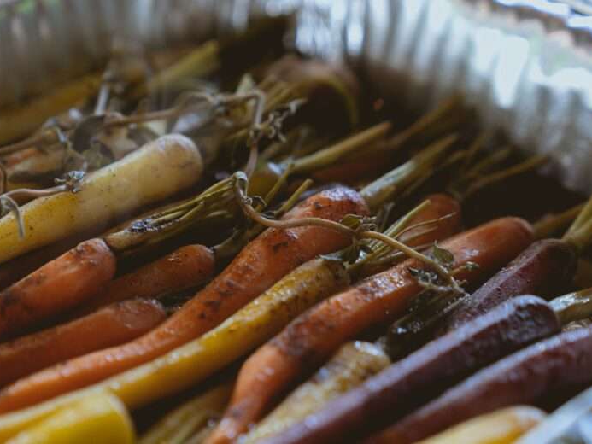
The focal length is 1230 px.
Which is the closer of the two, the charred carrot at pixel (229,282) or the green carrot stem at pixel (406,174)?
the charred carrot
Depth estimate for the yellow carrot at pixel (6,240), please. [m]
0.391 m
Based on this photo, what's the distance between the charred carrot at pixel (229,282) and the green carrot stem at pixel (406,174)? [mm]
96 mm
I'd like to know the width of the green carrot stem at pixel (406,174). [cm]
0.8 cm
